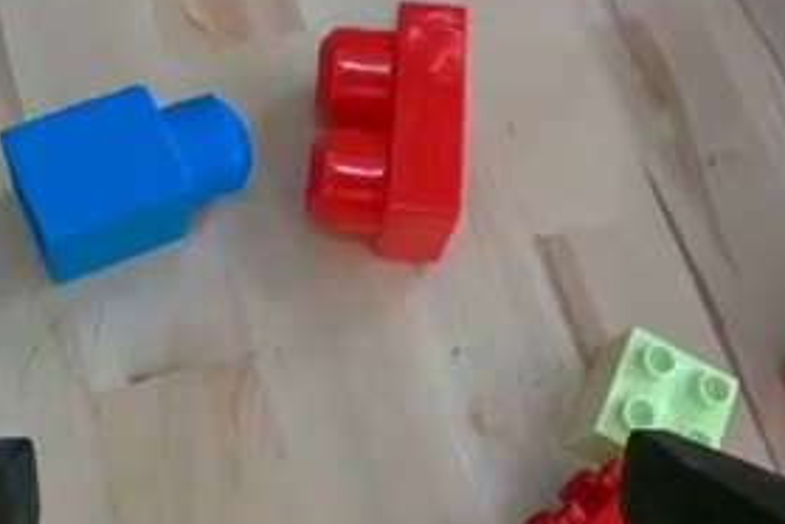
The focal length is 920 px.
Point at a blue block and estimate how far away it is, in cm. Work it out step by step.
Pixel: (116, 176)
Edges: (24, 210), (245, 125)
Apparent size = sqrt((245 - 24)^2 + (210 - 125)^2) = 237 px
Physical size: about 5.9 cm
Distance from the camera = focal length * physical size / apparent size = 920 * 5.9 / 237 = 22.9 cm
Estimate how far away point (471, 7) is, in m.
0.29
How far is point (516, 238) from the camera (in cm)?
26.3
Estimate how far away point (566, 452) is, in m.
0.24
